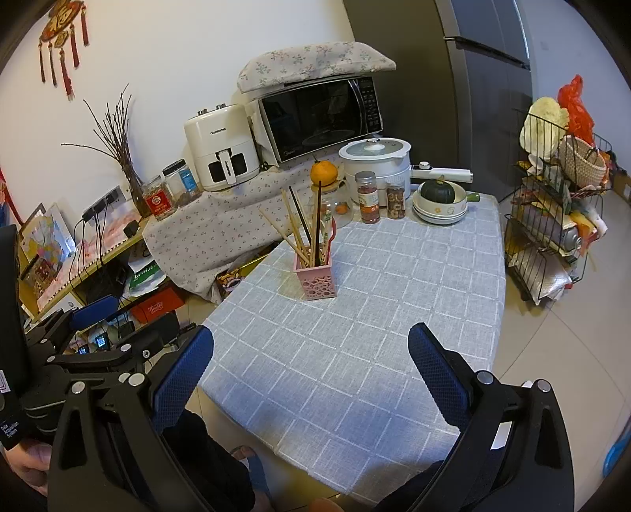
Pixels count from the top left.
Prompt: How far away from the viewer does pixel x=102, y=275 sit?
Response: 72.9 cm

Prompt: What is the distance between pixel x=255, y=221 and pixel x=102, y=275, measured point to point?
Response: 70.5 cm

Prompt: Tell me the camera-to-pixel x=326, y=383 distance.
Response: 38.1 cm

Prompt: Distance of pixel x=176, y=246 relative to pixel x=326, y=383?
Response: 72.6 cm

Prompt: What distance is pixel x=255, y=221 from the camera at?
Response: 89.1 cm

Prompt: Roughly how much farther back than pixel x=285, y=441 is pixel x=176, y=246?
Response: 49.4 cm

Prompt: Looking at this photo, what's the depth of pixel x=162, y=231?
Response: 75.8 cm

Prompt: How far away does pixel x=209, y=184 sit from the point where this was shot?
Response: 78.6 cm

